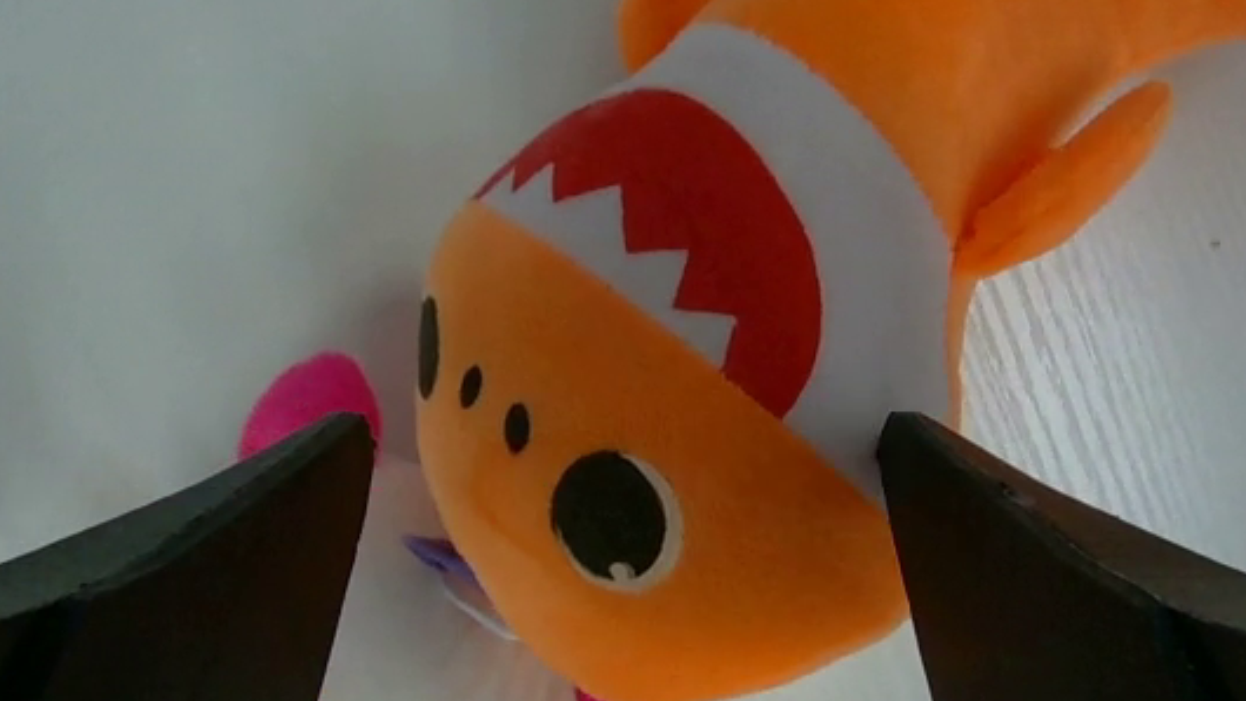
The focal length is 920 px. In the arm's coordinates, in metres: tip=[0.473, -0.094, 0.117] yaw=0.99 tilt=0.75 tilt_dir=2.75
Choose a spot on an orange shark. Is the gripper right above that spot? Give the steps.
Orange shark: pixel (685, 309)
Where the gripper would land: (623, 431)
Gap right in the image ~ 0.010 m
Gap up in the image ~ 0.021 m
Image right, in the arm's axes = (cos(yaw), sin(yaw)) = (cos(0.99), sin(0.99)) = (0.549, 0.836)
Image up, in the arm's axes = (-sin(yaw), cos(yaw)) = (-0.836, 0.549)
Move = gap right * image right + gap up * image up = 0.010 * (0.549, 0.836) + 0.021 * (-0.836, 0.549) = (-0.012, 0.020) m
New position = tip + move = (0.473, -0.094) + (-0.012, 0.020) = (0.461, -0.074) m
Length of the move = sqrt((-0.012)**2 + 0.020**2) = 0.023 m
Lined up (within 0.02 m)? 0.023 >= 0.02, so no
